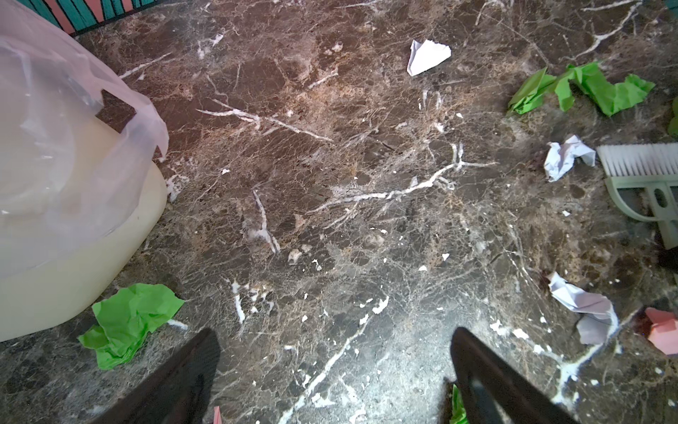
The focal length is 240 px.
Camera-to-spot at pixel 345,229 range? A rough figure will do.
26 cm.
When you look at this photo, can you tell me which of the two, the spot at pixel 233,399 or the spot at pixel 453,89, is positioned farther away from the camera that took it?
The spot at pixel 453,89.
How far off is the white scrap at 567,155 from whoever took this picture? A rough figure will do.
26 cm.
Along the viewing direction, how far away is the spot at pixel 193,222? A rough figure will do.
26 cm.
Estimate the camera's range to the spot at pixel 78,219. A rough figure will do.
14 cm.
